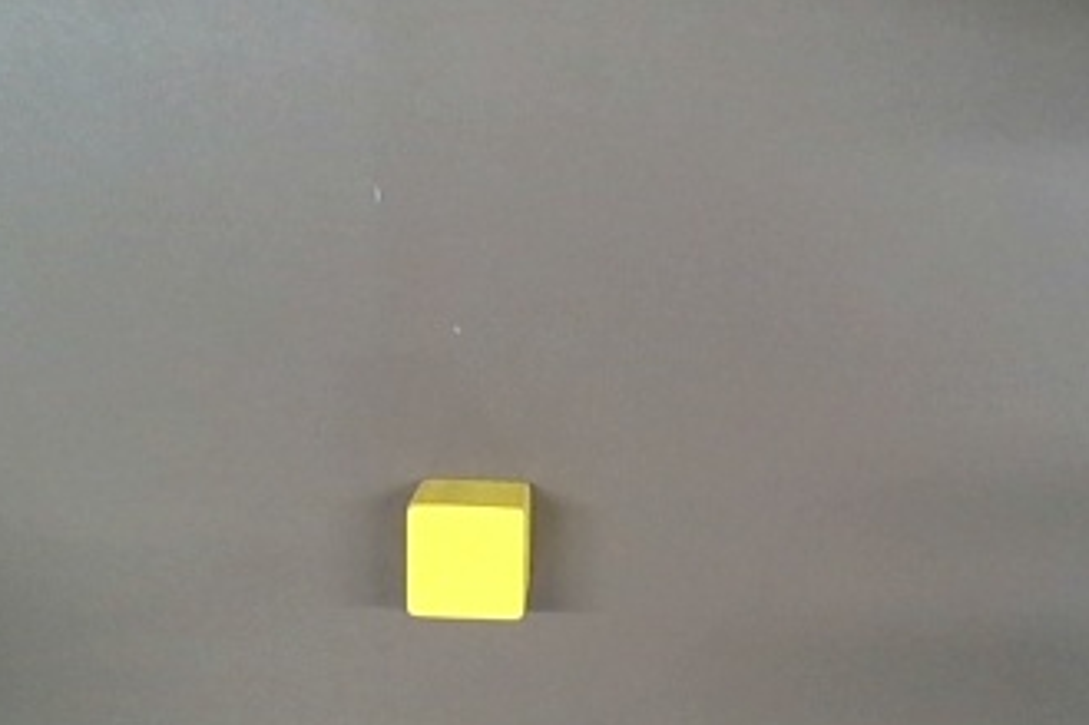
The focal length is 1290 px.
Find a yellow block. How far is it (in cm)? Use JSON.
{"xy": [468, 524], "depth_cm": 53.5}
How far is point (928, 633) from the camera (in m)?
0.594
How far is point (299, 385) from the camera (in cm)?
57.6
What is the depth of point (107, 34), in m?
0.547
